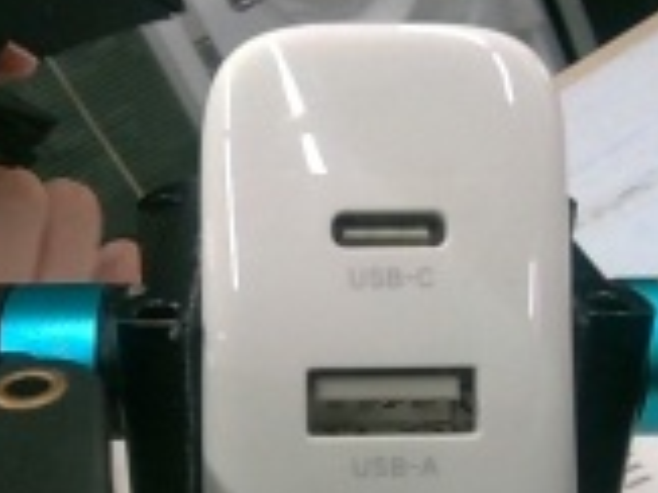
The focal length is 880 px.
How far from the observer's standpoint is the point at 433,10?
193.5cm

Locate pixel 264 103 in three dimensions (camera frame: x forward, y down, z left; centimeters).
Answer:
(8.4, -1.4, 0.6)

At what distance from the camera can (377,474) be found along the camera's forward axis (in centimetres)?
8.1

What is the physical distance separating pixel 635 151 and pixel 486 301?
1.551 feet

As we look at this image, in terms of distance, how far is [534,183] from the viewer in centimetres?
8.4

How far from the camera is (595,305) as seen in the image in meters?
0.090

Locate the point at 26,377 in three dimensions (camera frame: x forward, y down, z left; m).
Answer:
(0.075, 0.012, 0.027)

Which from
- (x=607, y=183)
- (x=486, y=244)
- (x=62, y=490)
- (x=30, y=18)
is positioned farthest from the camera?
(x=607, y=183)

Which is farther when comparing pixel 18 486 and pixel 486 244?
pixel 486 244

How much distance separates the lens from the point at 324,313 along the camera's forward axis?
0.081 metres

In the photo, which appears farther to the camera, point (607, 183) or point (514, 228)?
point (607, 183)

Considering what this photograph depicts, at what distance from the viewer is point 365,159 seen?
3.29 inches

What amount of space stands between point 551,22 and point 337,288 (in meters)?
1.995

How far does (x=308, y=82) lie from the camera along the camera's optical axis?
0.278 ft

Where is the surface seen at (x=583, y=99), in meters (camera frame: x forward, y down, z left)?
(0.634, -0.103, -0.178)

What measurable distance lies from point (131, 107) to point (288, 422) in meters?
2.239

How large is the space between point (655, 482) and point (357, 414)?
0.675ft

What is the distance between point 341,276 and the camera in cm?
8.2

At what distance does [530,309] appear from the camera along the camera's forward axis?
83 mm

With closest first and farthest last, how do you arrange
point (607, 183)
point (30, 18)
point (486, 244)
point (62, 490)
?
point (62, 490), point (486, 244), point (30, 18), point (607, 183)

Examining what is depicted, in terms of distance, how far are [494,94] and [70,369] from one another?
0.155 feet

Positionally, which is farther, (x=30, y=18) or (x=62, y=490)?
(x=30, y=18)

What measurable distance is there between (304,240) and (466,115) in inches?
0.77
